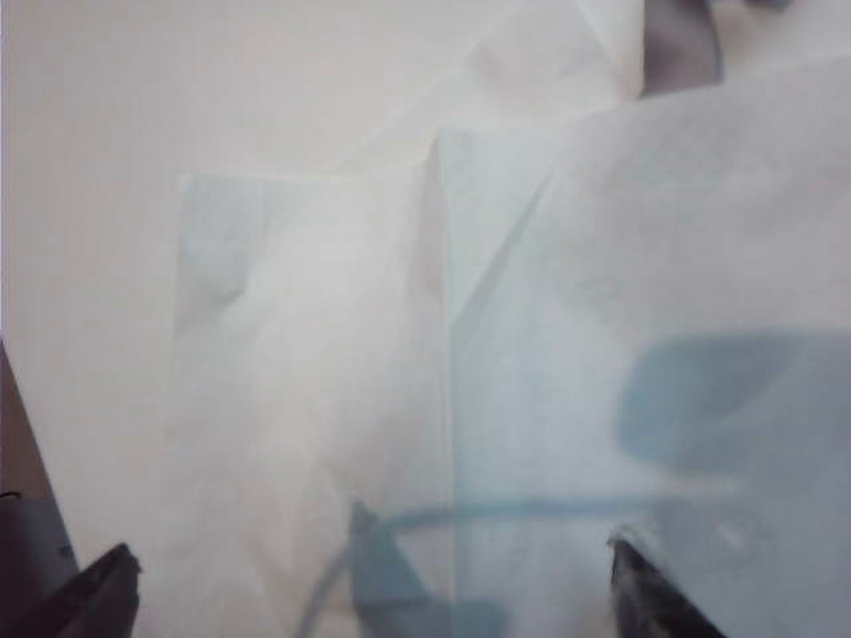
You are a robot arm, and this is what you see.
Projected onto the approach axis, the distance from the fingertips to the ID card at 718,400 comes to four centimetres.
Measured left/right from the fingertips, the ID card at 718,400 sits seven centimetres to the right.
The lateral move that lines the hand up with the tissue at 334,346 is two centimetres to the left.
